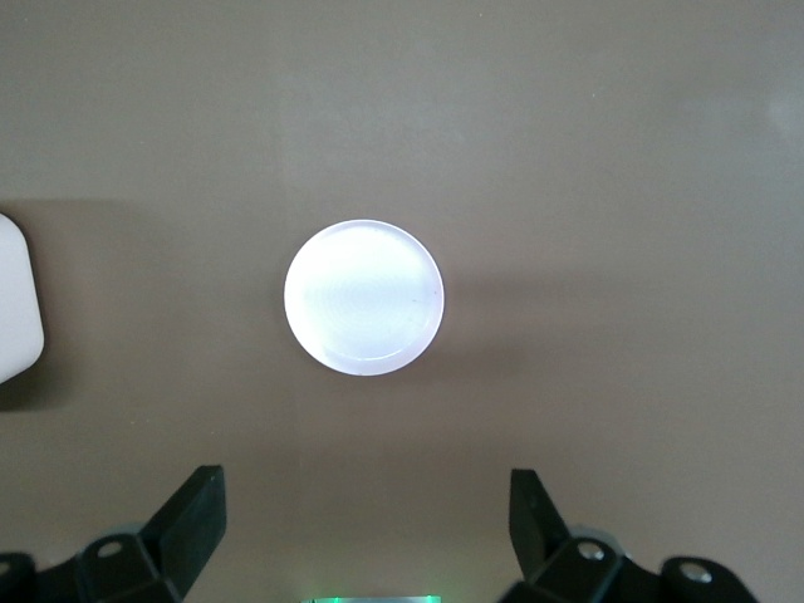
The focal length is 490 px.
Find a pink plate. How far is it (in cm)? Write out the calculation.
Location: (364, 328)
Edge pixels: (284, 298), (445, 298)
Apparent size = 445 - 284 = 161 px
True size ~ 18.7 cm
Distance = focal length * true size / apparent size = 490 * 18.7 / 161 = 56.9 cm
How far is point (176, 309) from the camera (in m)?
0.587
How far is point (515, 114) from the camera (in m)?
0.537
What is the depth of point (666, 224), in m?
0.561
